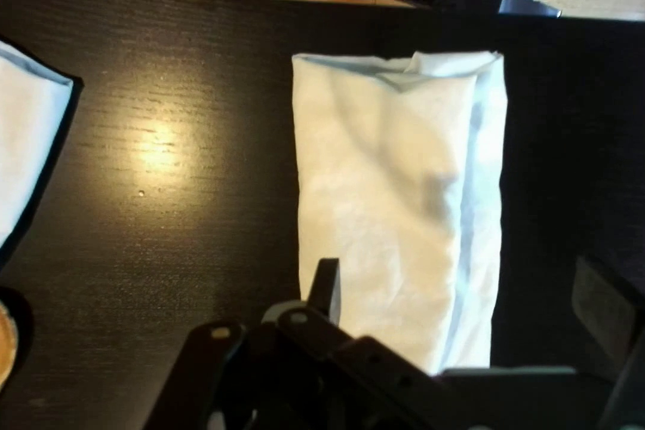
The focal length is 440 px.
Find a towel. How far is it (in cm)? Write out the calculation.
Pixel: (400, 118)
Edges: (298, 214), (500, 212)
Apparent span = sqrt((500 - 298)^2 + (214 - 212)^2) = 202 px
Physical span: about 14.5 cm
Distance from the camera = focal length * physical span / apparent span = 440 * 14.5 / 202 = 31.6 cm
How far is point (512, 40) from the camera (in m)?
0.296
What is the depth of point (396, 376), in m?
0.086
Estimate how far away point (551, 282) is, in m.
0.343
